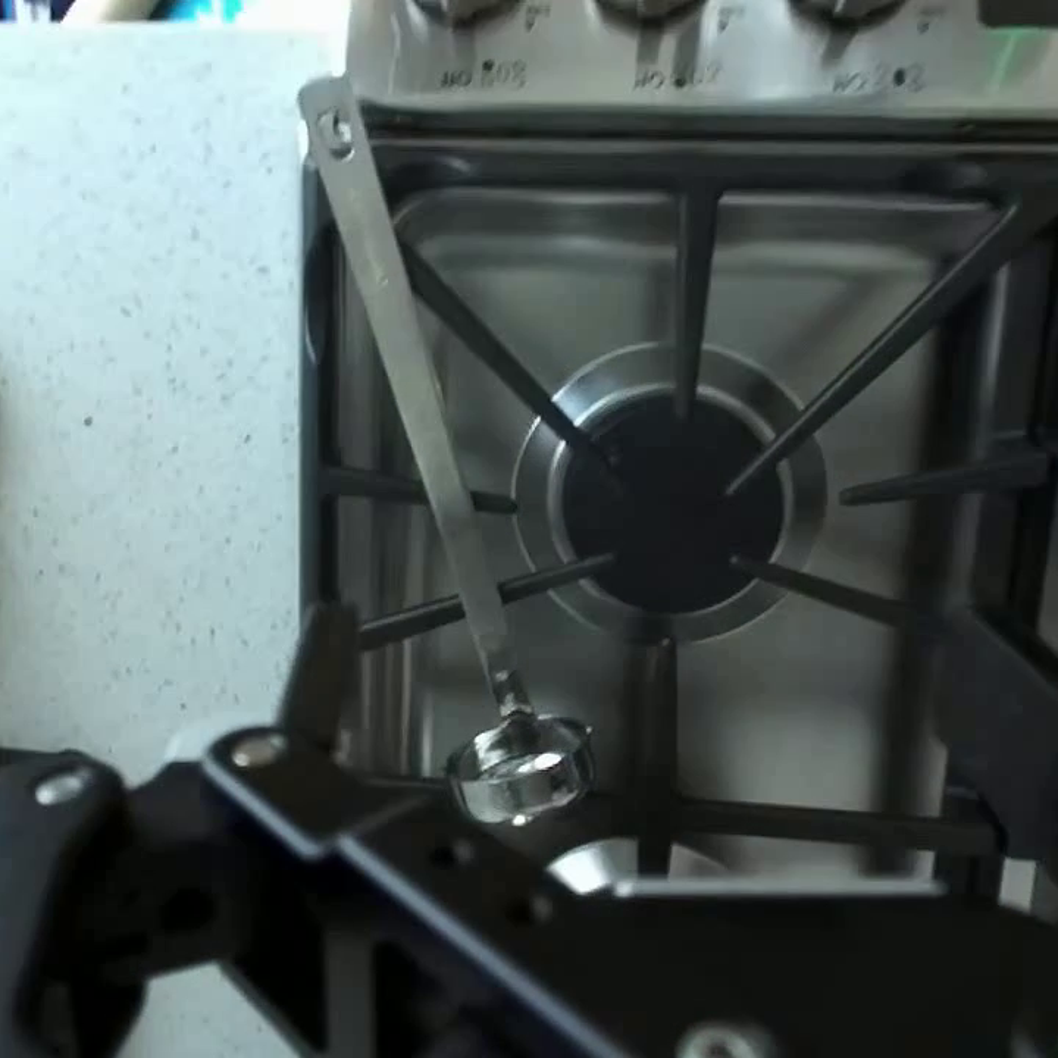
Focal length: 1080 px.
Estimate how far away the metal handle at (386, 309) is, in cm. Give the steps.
Actual size ≈ 24.7 cm
Edge pixels: (320, 80), (504, 714)
Size in pixels = √((504 - 320)² + (714 - 80)²) = 660 px
Depth = focal length × actual size / size in pixels = 1080 × 24.7 / 660 = 40.4 cm
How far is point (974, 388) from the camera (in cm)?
41.8
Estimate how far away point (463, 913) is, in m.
0.084
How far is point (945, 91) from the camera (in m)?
0.385
